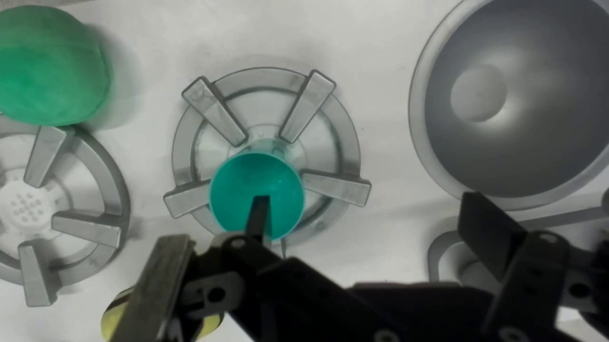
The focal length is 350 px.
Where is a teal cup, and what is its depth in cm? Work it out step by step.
Pixel: (257, 174)
Endpoints: (218, 222), (296, 172)
Apparent span = sqrt((296 - 218)^2 + (222 - 172)^2) = 93 px
Physical span ≈ 5.7 cm
Distance = focal length * physical span / apparent span = 350 * 5.7 / 93 = 21.5 cm
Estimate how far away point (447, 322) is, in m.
0.080
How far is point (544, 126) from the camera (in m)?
0.261
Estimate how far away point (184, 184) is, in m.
0.249
